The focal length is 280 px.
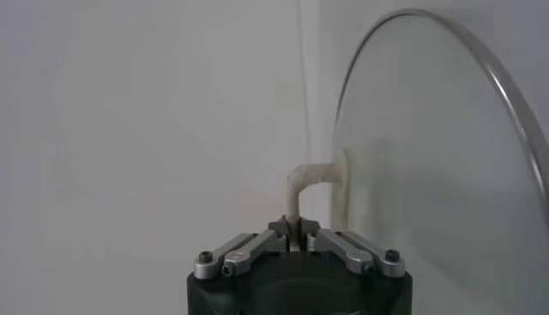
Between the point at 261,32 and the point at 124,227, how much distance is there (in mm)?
429

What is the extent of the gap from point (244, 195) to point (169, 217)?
14.1 centimetres

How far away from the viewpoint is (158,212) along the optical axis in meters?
0.512

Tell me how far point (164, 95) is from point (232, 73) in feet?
0.419

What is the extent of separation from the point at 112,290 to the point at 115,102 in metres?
0.337

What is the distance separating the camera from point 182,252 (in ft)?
1.706

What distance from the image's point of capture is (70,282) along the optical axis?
0.493 m

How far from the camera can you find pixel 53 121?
0.480 metres

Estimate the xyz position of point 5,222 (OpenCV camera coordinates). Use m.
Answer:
(-0.452, 0.102, 0.472)

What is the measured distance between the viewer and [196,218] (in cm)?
52.3

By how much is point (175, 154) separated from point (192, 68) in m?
0.157

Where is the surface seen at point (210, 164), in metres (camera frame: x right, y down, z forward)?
(-0.118, 0.005, 0.522)

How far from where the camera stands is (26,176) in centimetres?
47.5

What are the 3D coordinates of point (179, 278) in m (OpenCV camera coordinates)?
(-0.176, 0.216, 0.523)

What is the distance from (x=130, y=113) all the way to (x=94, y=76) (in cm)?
8.8

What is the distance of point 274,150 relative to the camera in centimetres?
53.6

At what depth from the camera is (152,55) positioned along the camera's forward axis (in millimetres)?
502

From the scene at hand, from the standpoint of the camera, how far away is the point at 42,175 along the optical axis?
1.571 feet
